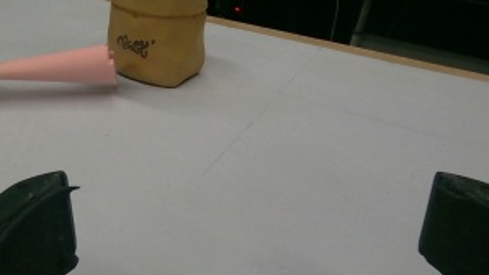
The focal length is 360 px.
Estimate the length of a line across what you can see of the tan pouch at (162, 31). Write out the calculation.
Real size ≈ 7.8 cm
Edges: (108, 31), (203, 31)
Size in pixels = 203 - 108 = 95 px
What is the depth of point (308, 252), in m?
0.170
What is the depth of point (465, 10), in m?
1.344
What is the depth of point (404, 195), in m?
0.209
